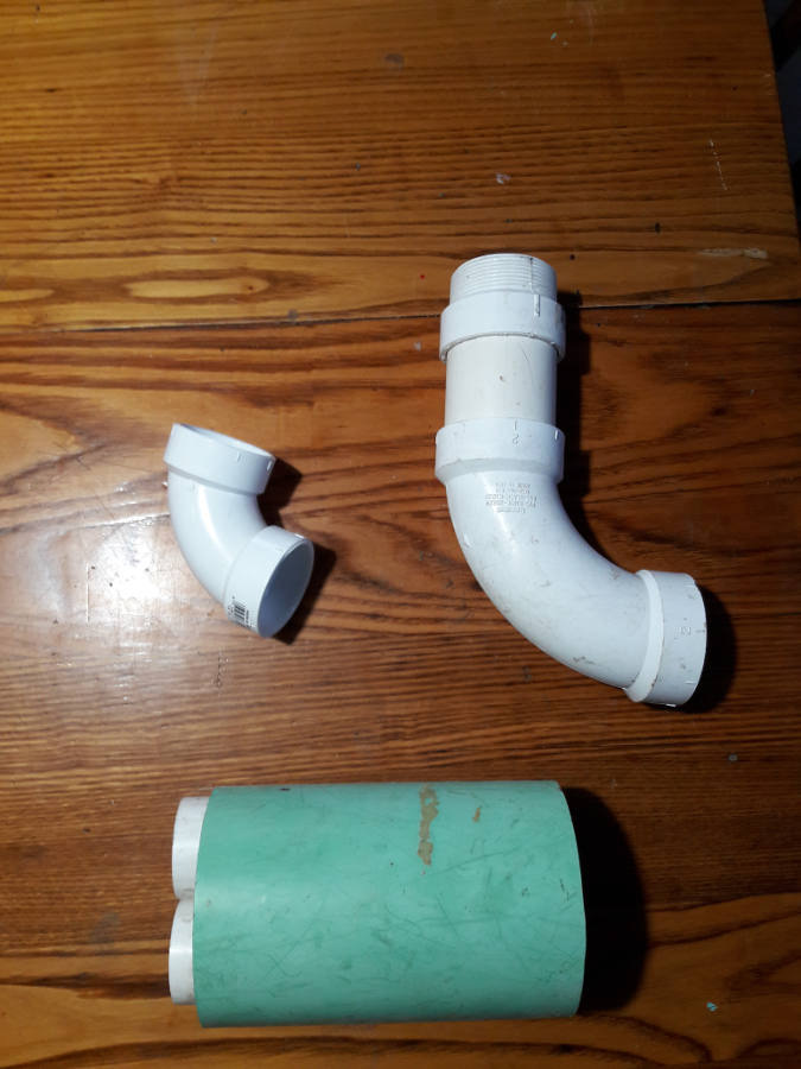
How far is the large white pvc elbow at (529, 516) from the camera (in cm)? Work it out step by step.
Opposite edges: (461, 264), (664, 706)
True size ~ 26.7 cm
Size in the image = sqrt((664 - 461)**2 + (706 - 264)**2) = 486 px
Focal length ~ 860 px
Distance from the camera = focal length * true size / size in the image = 860 * 26.7 / 486 = 47.2 cm
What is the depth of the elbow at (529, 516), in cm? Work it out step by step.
Opposite edges: (461, 264), (664, 706)
True size ~ 26.7 cm
Size in the image = sqrt((664 - 461)**2 + (706 - 264)**2) = 486 px
Distance from the camera = focal length * true size / size in the image = 860 * 26.7 / 486 = 47.2 cm
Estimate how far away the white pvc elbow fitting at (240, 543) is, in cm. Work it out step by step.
Opposite edges: (177, 423), (275, 637)
True size ~ 12.8 cm
Size in the image = sqrt((275 - 177)**2 + (637 - 423)**2) = 235 px
Distance from the camera = focal length * true size / size in the image = 860 * 12.8 / 235 = 46.8 cm
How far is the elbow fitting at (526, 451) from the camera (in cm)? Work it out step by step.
Opposite edges: (461, 264), (664, 706)
True size ~ 26.7 cm
Size in the image = sqrt((664 - 461)**2 + (706 - 264)**2) = 486 px
Distance from the camera = focal length * true size / size in the image = 860 * 26.7 / 486 = 47.2 cm
